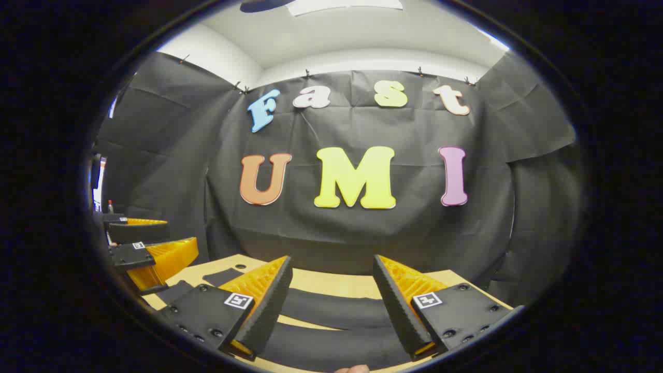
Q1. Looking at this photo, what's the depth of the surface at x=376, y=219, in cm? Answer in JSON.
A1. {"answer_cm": 66.3}

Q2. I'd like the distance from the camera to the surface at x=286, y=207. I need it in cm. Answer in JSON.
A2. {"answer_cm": 73.6}

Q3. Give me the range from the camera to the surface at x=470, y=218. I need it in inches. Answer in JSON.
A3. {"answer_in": 22.8}

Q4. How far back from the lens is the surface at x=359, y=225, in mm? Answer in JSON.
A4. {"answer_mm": 668}

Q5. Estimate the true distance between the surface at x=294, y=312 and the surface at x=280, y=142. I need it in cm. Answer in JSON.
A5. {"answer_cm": 83.2}

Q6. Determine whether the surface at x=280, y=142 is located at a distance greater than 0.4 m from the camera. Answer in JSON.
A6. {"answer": true}

